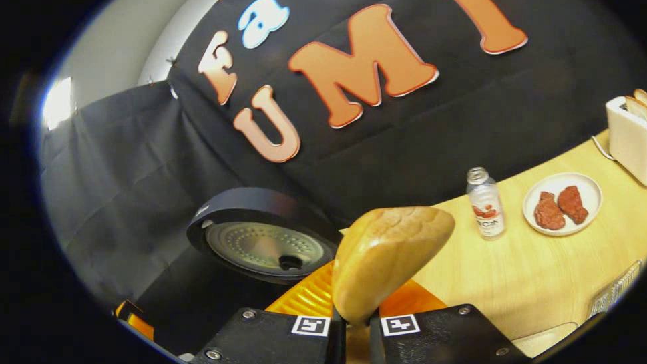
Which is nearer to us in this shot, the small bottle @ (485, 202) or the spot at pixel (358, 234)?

Should be the spot at pixel (358, 234).

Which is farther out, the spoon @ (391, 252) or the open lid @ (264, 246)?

The open lid sits farther back.

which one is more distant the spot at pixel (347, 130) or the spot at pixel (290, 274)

The spot at pixel (347, 130) is the farther one.

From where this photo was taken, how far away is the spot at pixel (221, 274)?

Roughly 98.4 cm.

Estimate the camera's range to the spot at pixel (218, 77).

Close to 67.2 cm.

